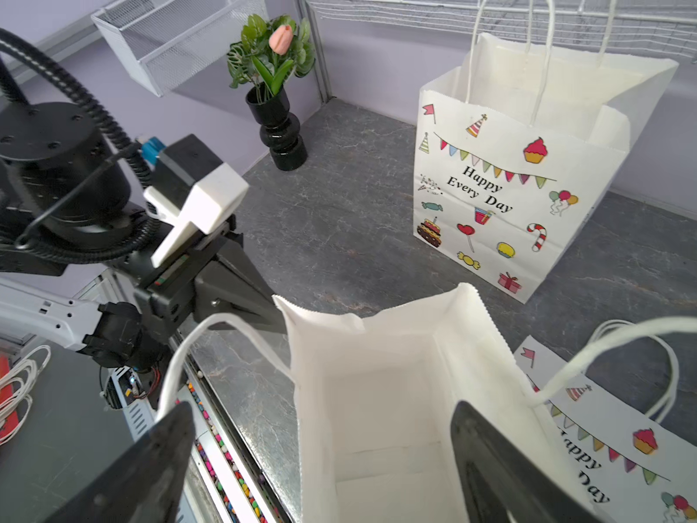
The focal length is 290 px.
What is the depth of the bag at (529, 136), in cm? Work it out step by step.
Real size ≈ 20.9 cm
Endpoints: (439, 77), (607, 187)
Apparent size = √((607 - 439)² + (187 - 77)²) = 201 px
Distance from the camera = focal length · real size / apparent size = 290 · 20.9 / 201 = 30.2 cm
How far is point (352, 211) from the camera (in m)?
0.639
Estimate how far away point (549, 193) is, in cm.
30.7
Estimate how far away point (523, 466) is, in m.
0.068
